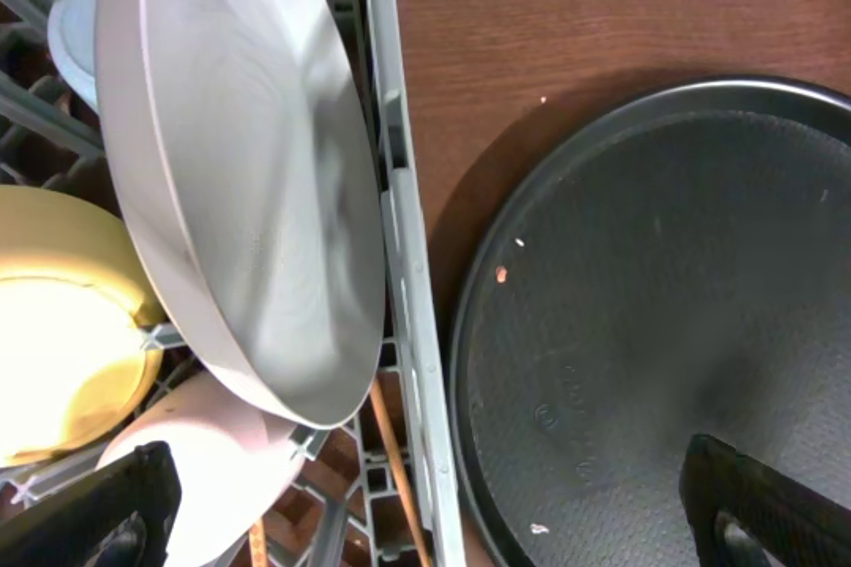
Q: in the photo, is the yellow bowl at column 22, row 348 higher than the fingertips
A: yes
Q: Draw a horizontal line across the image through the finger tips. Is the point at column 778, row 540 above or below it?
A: below
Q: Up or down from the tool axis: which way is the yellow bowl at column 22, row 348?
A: down
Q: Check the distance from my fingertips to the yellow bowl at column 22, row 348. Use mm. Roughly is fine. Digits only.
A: 183
